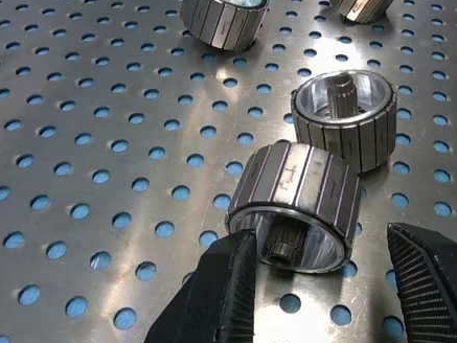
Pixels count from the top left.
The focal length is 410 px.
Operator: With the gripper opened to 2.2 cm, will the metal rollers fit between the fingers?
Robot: no
